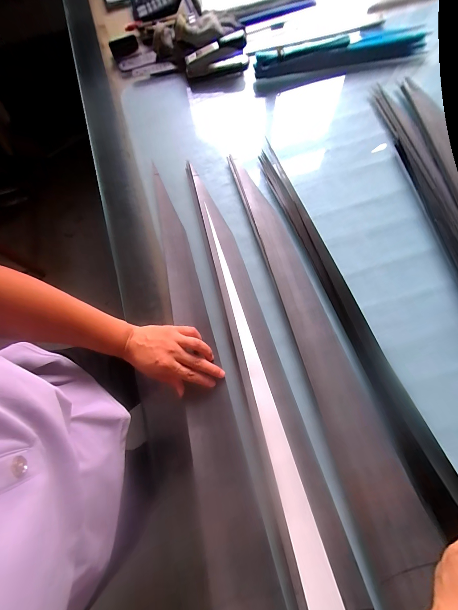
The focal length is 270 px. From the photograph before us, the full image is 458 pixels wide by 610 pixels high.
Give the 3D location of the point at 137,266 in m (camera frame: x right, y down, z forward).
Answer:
(-0.171, -0.073, 0.513)

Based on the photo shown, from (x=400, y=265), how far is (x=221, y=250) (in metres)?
0.336

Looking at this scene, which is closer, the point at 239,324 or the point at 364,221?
the point at 239,324

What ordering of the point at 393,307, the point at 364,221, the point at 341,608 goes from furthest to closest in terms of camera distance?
1. the point at 364,221
2. the point at 393,307
3. the point at 341,608

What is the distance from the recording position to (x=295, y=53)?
709mm

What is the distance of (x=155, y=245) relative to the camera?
0.528m

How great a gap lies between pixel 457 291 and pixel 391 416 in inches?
9.97

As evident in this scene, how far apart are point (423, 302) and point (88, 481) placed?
581mm

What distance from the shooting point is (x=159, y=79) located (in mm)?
734

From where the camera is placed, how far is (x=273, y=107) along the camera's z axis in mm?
782

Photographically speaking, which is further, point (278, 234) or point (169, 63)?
point (169, 63)

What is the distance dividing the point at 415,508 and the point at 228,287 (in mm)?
431

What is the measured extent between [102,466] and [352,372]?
0.378m

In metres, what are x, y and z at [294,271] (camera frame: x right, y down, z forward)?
(0.117, -0.059, 0.488)

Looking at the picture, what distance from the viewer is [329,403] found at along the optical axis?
1.396 feet

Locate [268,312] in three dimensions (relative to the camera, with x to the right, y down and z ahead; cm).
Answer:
(7.1, 1.3, 48.4)

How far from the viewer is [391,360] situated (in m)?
0.463

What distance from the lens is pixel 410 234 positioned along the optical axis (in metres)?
0.526

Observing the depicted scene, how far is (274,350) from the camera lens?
1.514ft

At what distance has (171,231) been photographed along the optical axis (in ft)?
1.744

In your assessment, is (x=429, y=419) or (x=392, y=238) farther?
(x=392, y=238)

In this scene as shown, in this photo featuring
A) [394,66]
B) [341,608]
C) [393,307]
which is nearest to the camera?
[341,608]

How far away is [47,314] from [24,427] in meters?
0.185
